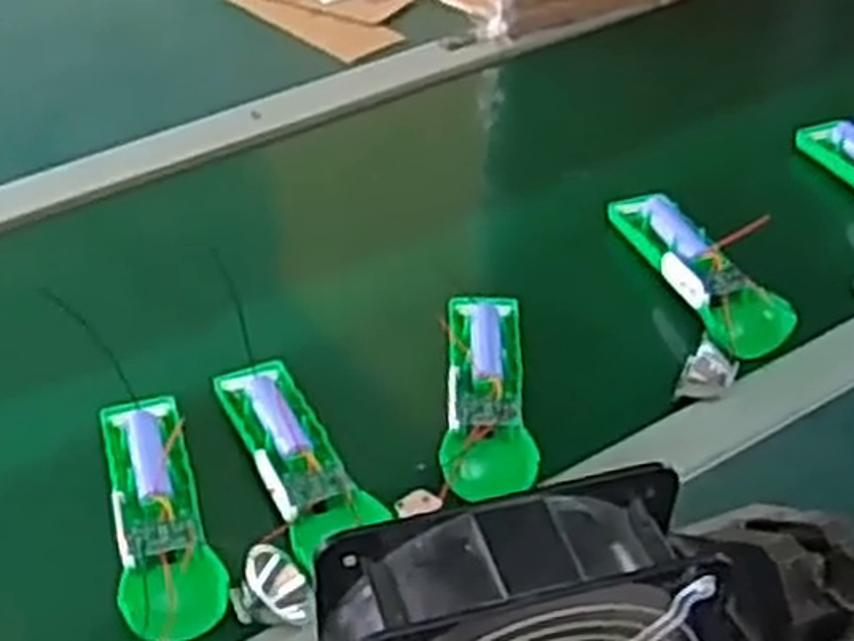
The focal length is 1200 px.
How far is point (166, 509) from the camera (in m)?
0.620
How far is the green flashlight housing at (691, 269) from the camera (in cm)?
78.2
